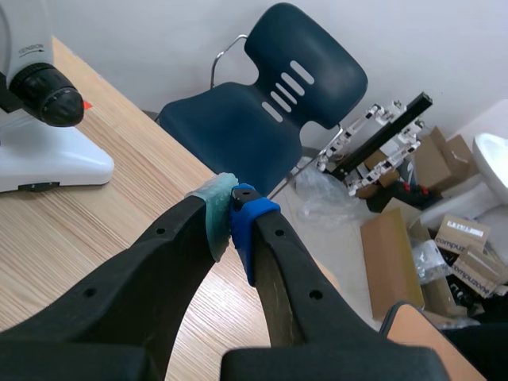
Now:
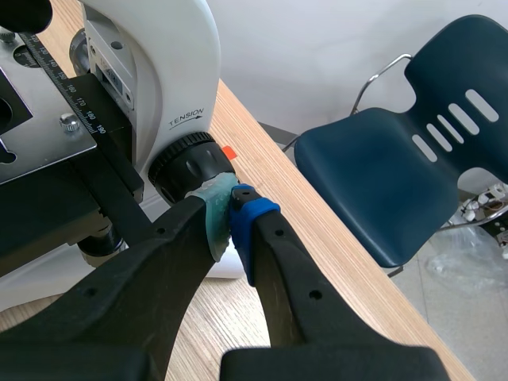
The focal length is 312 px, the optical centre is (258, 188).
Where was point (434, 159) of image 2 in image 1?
[280, 119]
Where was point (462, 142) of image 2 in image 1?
[296, 103]
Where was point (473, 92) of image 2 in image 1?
[295, 62]
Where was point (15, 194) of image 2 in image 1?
out of view
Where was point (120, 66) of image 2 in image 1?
out of view
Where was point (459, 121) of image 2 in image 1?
[290, 86]
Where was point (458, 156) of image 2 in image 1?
[296, 115]
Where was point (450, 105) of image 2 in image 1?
[282, 74]
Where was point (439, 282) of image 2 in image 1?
[308, 224]
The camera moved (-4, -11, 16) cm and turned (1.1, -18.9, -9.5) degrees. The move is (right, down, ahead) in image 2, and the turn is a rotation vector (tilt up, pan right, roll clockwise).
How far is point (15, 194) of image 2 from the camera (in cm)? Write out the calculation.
Match in image 1: out of view, so can't triangulate
Estimated depth ≈ 13.0 cm
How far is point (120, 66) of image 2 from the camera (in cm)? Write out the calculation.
Match in image 1: out of view, so can't triangulate
Estimated depth ≈ 16.3 cm
